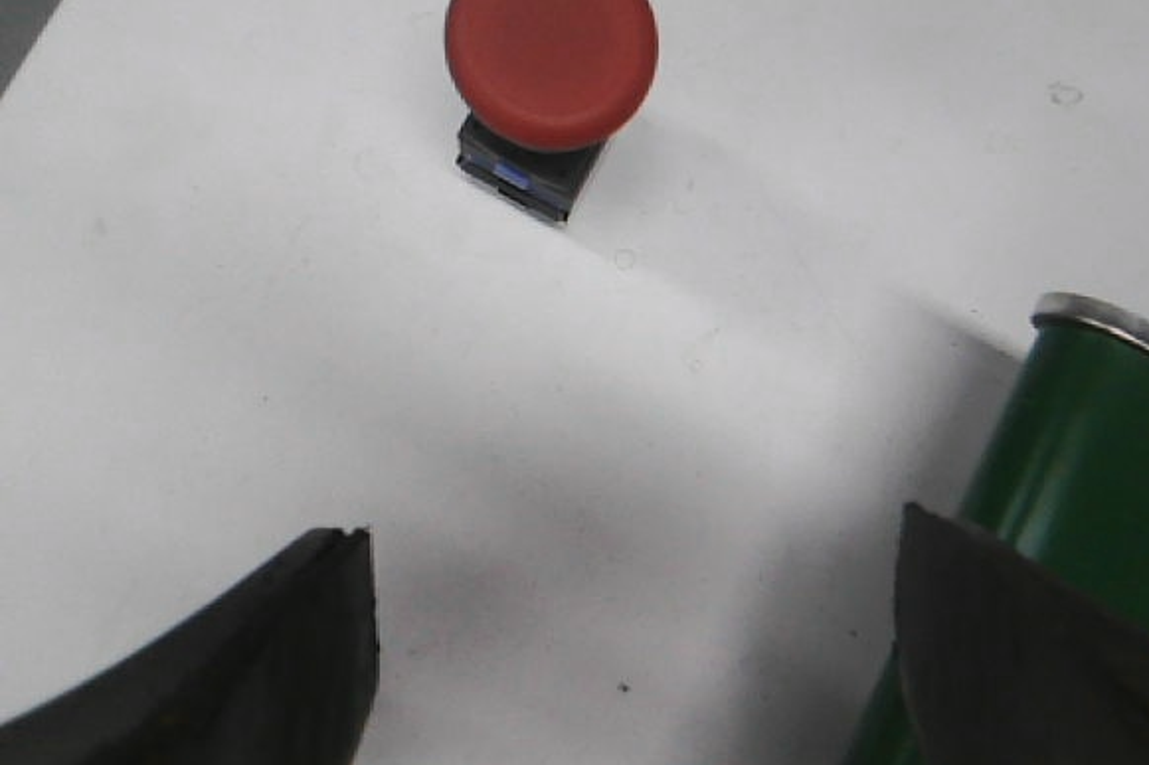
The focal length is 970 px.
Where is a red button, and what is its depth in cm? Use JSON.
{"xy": [550, 42], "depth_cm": 17.8}
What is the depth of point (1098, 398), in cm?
19.0
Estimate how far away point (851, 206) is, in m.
0.260
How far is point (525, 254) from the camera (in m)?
0.251
